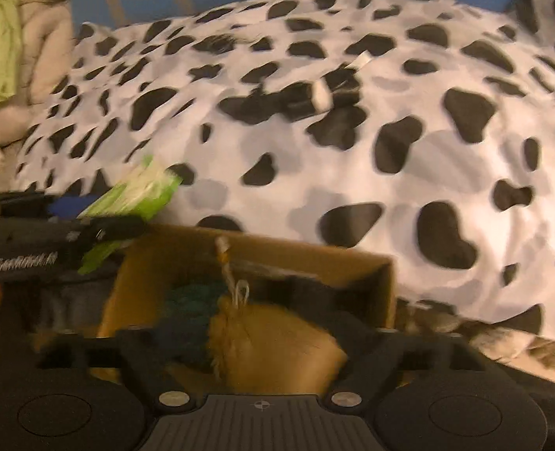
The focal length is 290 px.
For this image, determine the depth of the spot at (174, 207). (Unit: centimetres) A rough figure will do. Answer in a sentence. The spot at (174, 207) sits 33 cm from the camera.
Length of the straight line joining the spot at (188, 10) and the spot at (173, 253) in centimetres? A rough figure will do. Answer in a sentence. The Euclidean distance from the spot at (188, 10) to the spot at (173, 253) measures 66 cm.
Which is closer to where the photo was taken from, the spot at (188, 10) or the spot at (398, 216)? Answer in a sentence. In this photo, of the spot at (188, 10) and the spot at (398, 216), the one closer to the camera is the spot at (398, 216).
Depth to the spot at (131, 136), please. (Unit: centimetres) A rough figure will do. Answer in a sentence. The depth at the spot at (131, 136) is 39 cm.
